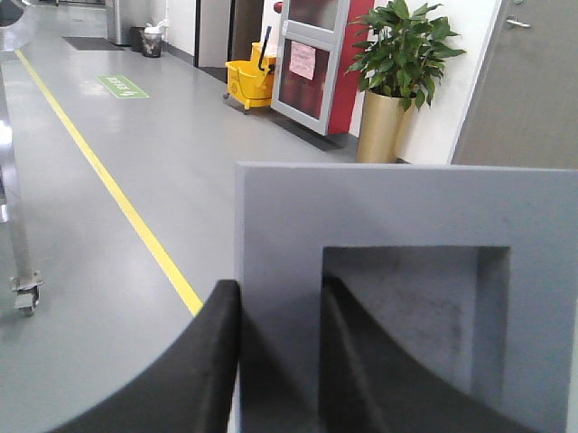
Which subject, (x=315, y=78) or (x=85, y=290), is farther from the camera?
(x=315, y=78)

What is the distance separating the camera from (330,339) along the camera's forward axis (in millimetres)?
101

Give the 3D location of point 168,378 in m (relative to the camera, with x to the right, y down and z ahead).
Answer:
(-0.018, 0.029, 0.073)

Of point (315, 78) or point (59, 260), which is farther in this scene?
point (315, 78)

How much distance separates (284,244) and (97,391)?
4.336 ft

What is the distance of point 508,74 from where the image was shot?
7.513 feet

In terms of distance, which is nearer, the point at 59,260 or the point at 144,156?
the point at 59,260

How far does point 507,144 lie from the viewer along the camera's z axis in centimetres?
236.1

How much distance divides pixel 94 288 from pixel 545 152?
7.044 feet

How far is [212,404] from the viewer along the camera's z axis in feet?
0.229

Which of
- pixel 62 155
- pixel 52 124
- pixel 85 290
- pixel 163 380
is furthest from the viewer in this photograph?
pixel 52 124

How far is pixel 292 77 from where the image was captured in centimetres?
335.5

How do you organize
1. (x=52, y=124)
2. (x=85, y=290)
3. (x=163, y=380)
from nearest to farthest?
(x=163, y=380), (x=85, y=290), (x=52, y=124)

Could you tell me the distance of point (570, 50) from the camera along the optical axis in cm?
205.4

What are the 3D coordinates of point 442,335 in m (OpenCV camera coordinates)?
(0.049, 0.041, 0.135)

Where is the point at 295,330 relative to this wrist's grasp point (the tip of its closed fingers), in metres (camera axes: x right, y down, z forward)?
(0.004, 0.005, -0.003)

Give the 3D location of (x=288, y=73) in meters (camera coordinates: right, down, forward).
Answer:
(0.076, -0.947, 3.375)

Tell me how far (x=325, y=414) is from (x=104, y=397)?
1298mm

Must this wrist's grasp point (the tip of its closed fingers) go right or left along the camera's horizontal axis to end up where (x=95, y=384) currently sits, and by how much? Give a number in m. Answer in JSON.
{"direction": "left", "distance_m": 0.508}

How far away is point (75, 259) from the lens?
5.698 ft

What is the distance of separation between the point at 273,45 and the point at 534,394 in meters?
3.635

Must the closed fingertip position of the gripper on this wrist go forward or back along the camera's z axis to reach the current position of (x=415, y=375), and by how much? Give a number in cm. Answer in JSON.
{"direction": "back", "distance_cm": 4.6}

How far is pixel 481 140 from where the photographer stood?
8.063 feet

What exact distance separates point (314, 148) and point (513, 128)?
1314mm

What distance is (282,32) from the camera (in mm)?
3323

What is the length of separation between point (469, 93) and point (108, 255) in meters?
2.001

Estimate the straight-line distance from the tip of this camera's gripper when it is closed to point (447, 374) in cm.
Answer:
5.7
